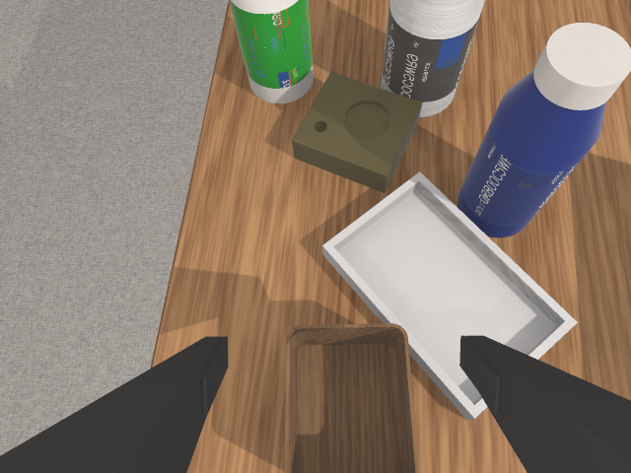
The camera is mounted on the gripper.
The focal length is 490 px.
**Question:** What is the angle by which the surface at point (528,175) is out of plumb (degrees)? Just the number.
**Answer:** 0

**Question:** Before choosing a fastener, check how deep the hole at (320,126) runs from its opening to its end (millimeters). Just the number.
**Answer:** 7

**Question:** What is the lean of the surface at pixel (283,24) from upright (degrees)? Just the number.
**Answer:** 0

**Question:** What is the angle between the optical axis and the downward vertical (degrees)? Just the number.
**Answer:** 23

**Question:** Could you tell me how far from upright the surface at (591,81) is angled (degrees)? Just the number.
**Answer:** 88

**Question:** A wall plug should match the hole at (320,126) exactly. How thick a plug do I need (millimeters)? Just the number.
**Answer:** 8

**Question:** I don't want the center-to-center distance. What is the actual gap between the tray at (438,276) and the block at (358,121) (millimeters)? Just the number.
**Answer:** 8

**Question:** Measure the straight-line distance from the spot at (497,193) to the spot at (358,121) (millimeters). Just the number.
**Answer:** 96

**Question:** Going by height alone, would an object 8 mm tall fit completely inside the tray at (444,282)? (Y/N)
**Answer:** Y

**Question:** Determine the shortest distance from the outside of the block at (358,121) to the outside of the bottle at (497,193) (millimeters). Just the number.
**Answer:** 40

